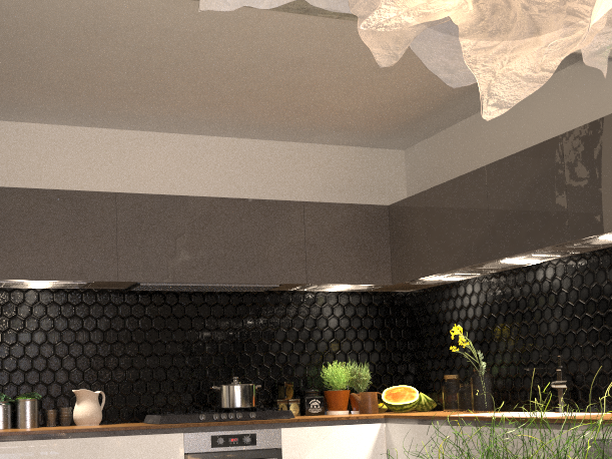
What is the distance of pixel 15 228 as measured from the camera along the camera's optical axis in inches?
191

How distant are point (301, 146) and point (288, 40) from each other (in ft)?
5.83

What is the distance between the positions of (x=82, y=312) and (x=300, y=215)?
1.48 m

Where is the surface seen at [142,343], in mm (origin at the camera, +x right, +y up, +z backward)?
(-1007, -699, -5385)

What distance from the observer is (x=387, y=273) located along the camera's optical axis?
5.81 meters

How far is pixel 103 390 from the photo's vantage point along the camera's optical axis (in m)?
5.23

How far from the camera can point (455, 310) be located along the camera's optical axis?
577 centimetres

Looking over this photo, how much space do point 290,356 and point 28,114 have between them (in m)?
2.24

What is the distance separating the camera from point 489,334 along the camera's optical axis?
543cm

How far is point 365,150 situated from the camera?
633cm

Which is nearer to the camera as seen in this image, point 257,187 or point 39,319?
point 39,319

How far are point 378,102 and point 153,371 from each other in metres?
2.11

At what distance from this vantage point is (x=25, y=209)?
4901 mm

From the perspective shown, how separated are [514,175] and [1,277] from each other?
2.80 m

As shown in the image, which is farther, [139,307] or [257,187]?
[257,187]

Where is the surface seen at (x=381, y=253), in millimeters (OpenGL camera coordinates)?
(483, -156, -5822)

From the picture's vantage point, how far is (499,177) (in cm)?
488

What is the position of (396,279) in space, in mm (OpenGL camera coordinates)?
(577, -323, -5778)

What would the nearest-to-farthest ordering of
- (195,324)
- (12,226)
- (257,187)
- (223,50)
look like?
(223,50) < (12,226) < (195,324) < (257,187)

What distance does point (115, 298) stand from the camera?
5366 millimetres

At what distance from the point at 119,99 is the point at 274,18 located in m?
1.32

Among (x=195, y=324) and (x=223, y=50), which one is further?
(x=195, y=324)

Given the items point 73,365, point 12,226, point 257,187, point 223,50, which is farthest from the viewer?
point 257,187
